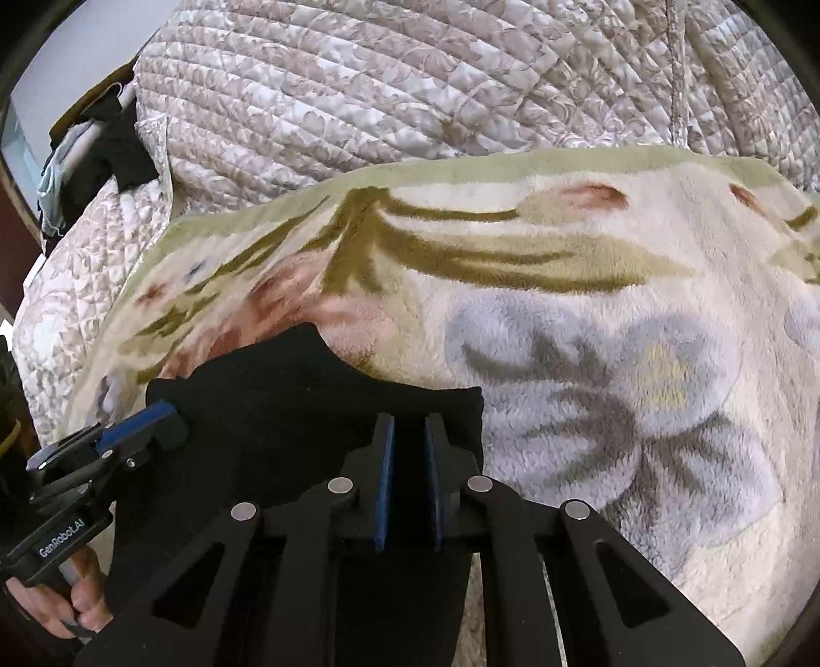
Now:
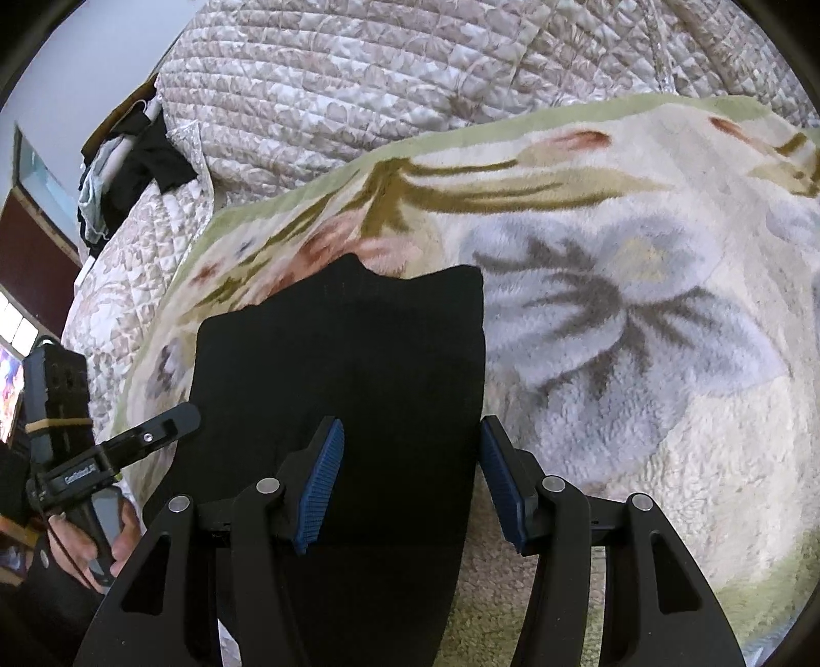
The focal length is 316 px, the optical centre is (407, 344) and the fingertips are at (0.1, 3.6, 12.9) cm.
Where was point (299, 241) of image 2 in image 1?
[251, 279]
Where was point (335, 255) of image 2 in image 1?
[290, 314]
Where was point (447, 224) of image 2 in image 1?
[430, 293]
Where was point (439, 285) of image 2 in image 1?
[427, 406]
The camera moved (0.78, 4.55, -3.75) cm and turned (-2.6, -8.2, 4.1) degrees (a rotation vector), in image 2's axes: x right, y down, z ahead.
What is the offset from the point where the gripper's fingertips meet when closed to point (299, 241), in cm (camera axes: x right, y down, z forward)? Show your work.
Match in image 1: (251, 279)
Lens distortion: too large to triangulate
Depth by eye ≈ 30.3 cm
Right of the camera ≈ -11.3 cm
Down from the camera ≈ -10.6 cm
From the fingertips = (right, down, depth) − fingertips = (-11.3, -10.6, 30.3) − (0.1, 3.6, 12.9) = (-11.4, -14.2, 17.4) cm
Would the fingertips close on that exact spot? no
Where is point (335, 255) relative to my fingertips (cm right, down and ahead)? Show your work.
Match in image 1: (290, 314)
Lens distortion: small
With the camera's turn undone = (290, 314) rotated by (2.6, 8.2, -4.1) degrees = (336, 308)
Parallax in y = 308 − 255 = 53 px
Pixels from centre = 308 − 344 = -36 px
Depth = (focal length × move down − pixels from centre × move ahead) / parallax = (316 × 4.55 − (-36) × (-3.75)) / 53 = (1437.8 − 135) / 53 = 1302.8 / 53 = 24.6 cm
Right of the camera ≈ -5.8 cm
Down from the camera ≈ -7.2 cm
From the fingertips = (right, down, depth) − fingertips = (-5.8, -7.2, 24.6) − (0.1, 3.6, 12.9) = (-5.9, -10.8, 11.7) cm
Would the fingertips close on that exact spot? no
